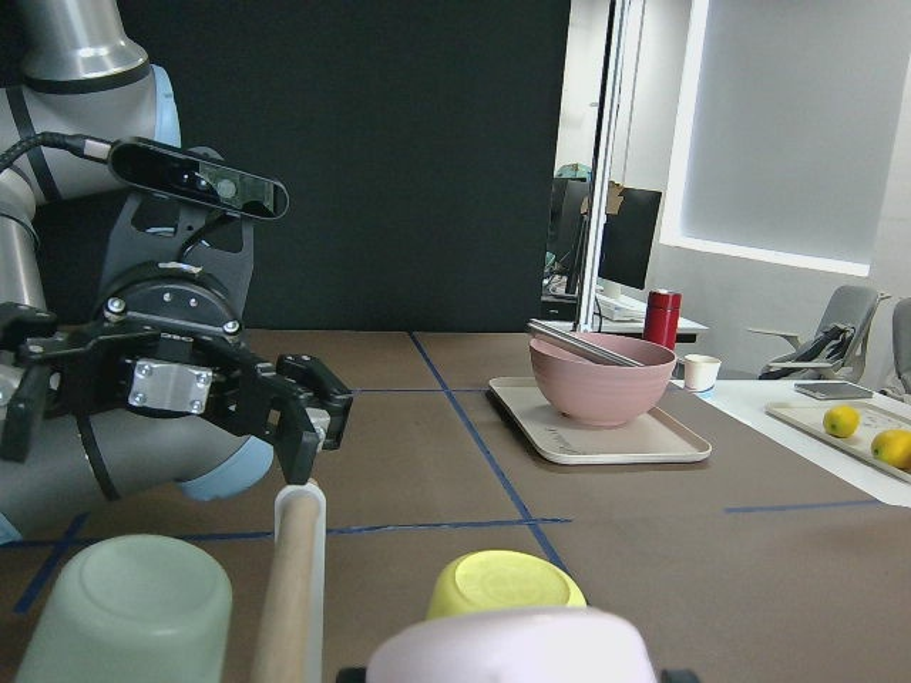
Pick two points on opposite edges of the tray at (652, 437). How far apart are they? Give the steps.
Real size: about 25.5 cm
Edge pixels: (509, 412), (704, 459)
Size in the image = sqrt((704 - 509)^2 + (459 - 412)^2) = 201 px
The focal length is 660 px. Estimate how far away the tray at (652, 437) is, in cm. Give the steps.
Depth = focal length * real size / size in the image = 660 * 25.5 / 201 = 83.7 cm
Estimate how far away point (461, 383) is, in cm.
104.0
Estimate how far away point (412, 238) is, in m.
1.345
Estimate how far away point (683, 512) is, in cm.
65.4
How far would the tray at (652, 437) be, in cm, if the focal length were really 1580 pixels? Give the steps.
Depth = focal length * real size / size in the image = 1580 * 25.5 / 201 = 200.4 cm
